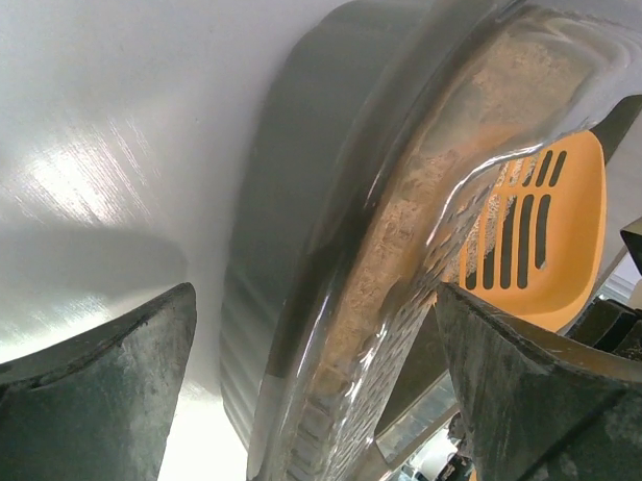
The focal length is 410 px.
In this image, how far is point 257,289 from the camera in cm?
14.0

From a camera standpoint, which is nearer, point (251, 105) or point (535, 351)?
point (535, 351)

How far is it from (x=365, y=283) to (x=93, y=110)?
0.079 metres

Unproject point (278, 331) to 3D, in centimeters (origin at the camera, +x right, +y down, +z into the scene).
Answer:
(-1.2, 2.5, 11.2)

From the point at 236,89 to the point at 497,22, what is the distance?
7.4 centimetres

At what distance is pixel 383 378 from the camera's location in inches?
5.75

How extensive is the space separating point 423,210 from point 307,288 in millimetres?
34

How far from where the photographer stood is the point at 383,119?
8.3cm

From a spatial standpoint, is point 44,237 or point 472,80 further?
point 44,237

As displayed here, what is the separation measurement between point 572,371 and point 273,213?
3.56 inches

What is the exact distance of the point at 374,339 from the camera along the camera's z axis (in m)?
0.113

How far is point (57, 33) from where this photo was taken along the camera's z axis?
0.085 metres

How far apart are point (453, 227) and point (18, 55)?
10.7cm

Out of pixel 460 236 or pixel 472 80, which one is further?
pixel 460 236

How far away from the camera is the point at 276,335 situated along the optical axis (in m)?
0.113

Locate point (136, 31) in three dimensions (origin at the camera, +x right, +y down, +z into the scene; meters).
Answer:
(-0.044, -0.050, 0.096)

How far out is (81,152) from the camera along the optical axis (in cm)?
10.2

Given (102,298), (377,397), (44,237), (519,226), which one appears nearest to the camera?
(44,237)

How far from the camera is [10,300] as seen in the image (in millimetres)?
109

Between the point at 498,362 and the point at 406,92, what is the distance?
0.215 ft

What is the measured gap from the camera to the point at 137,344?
0.337ft

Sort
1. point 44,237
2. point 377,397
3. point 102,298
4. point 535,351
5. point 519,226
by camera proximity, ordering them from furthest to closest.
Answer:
point 519,226, point 377,397, point 102,298, point 44,237, point 535,351

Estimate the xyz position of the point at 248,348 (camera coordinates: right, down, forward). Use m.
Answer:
(-0.027, 0.040, 0.149)
